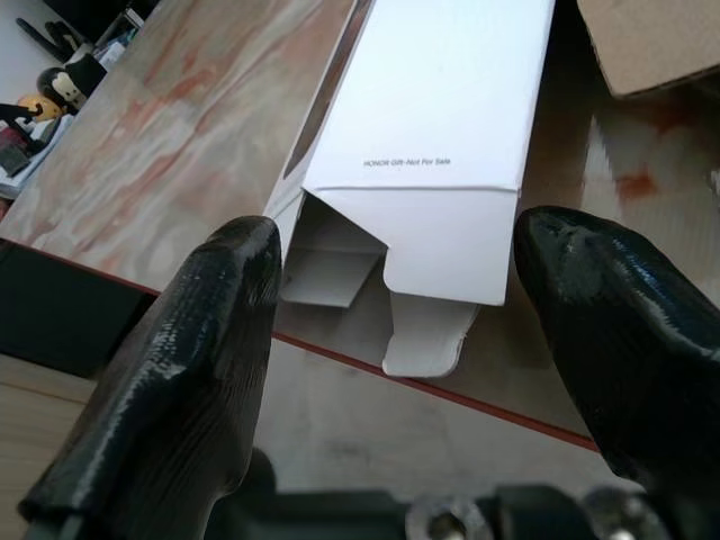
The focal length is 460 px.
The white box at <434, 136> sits 0.107 meters from the camera.
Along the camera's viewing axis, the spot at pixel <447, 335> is 0.093 meters out.
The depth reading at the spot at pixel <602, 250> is 0.068 meters.
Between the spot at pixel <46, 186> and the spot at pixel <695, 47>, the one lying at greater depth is the spot at pixel <46, 186>.
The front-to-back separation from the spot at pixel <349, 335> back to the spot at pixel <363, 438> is 0.801 meters.
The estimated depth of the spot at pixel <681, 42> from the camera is 0.079 meters.
